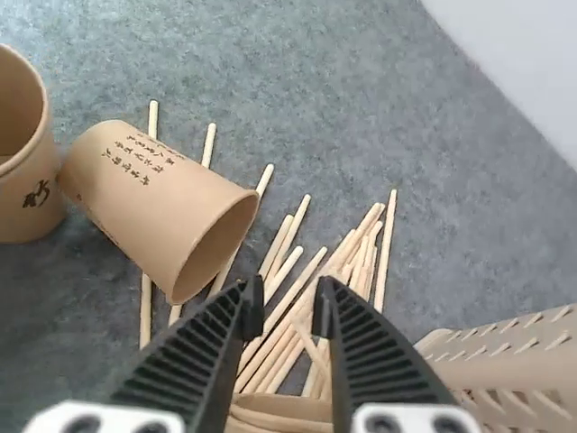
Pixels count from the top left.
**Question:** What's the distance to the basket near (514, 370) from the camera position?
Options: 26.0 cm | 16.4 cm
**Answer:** 16.4 cm

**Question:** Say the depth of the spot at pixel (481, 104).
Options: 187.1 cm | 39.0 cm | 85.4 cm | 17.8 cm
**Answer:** 39.0 cm

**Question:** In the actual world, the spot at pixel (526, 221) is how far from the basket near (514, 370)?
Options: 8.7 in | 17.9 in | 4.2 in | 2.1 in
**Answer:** 8.7 in

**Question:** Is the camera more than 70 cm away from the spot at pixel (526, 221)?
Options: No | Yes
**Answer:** No

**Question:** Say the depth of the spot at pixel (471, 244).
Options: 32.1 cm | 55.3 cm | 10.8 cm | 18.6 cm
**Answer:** 32.1 cm

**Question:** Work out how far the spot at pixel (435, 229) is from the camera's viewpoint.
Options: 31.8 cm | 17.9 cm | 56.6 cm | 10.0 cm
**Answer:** 31.8 cm

